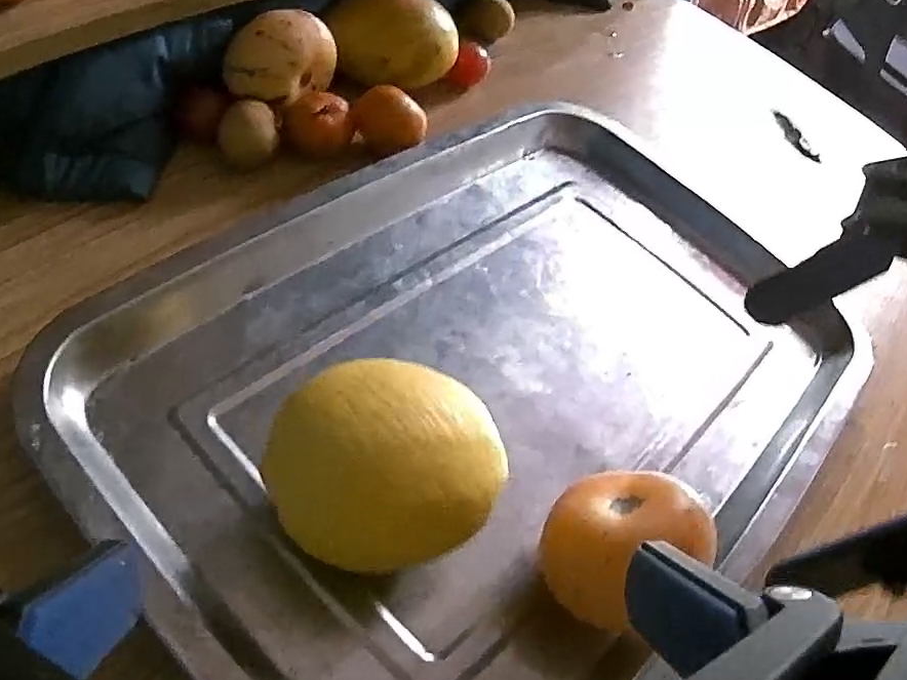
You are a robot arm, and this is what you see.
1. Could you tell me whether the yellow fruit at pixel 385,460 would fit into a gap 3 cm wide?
No
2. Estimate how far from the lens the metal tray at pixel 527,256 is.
The camera sees the metal tray at pixel 527,256 at a depth of 30.3 cm.
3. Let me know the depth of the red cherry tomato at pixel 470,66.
The camera depth at the red cherry tomato at pixel 470,66 is 36.7 cm.
